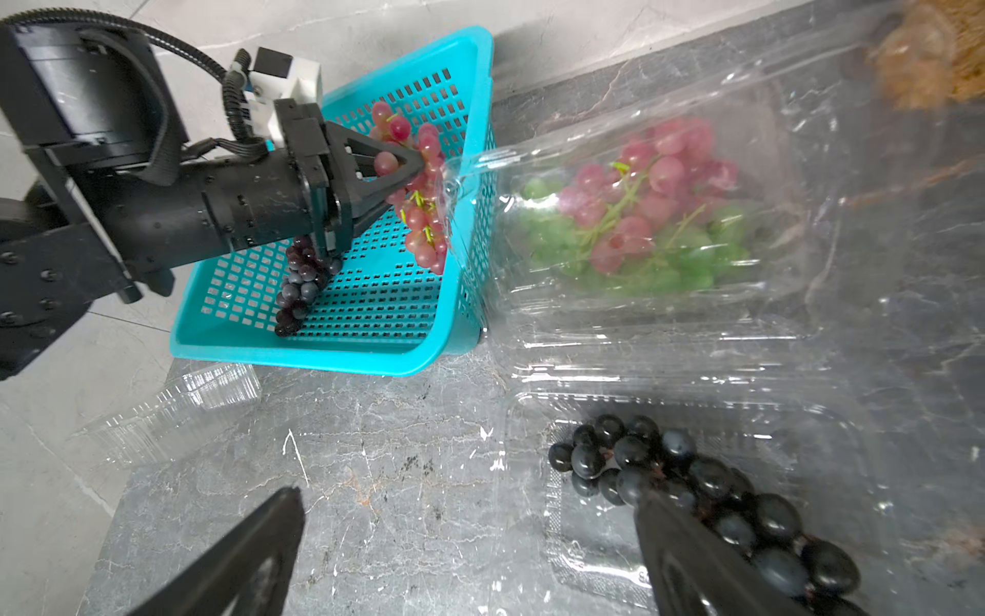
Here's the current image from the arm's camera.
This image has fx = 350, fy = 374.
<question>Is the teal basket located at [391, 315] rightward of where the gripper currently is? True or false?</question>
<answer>False</answer>
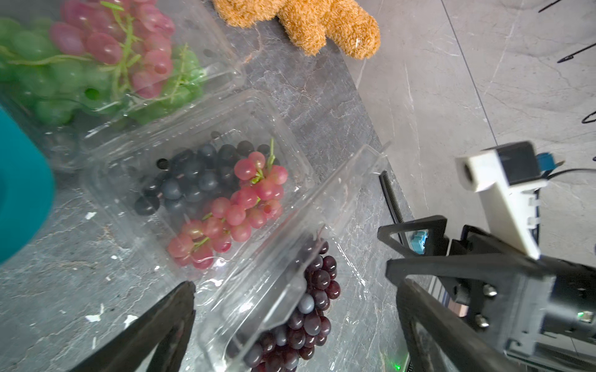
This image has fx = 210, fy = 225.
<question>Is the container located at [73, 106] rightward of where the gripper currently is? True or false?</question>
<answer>False</answer>
